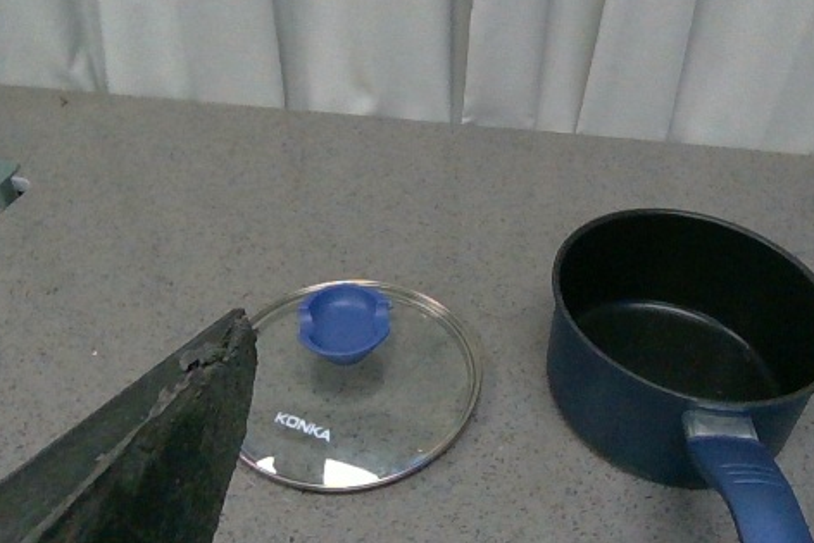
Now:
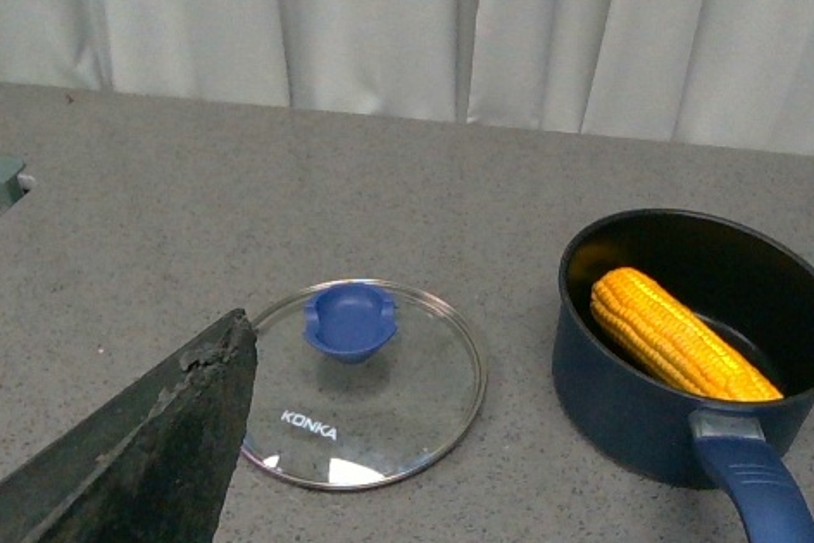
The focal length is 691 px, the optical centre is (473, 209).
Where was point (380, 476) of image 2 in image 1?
[374, 477]
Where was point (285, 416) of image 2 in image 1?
[279, 418]
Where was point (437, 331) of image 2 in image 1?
[431, 332]
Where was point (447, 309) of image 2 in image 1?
[442, 310]
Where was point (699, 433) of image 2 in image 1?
[692, 433]
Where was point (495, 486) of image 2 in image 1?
[489, 487]
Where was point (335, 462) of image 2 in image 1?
[329, 464]
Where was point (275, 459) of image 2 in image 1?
[269, 460]
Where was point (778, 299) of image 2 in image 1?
[772, 298]
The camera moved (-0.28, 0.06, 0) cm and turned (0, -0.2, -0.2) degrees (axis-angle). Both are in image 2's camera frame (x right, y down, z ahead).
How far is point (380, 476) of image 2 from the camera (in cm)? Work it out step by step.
Match in image 1: (374, 477)
Lens distortion: small
Corrected for the turn = (374, 477) rotated by (0, 0.2, 0.2) degrees = (376, 477)
Shift in x = 376 - 380 = -4 px, too small to triangulate
Depth: about 38.2 cm
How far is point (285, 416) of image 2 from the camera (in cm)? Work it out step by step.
Match in image 1: (279, 418)
Lens distortion: small
Corrected for the turn = (279, 418) rotated by (0, 0.2, 0.2) degrees = (281, 417)
Shift in x = 281 - 285 = -4 px, too small to triangulate
Depth: about 41.0 cm
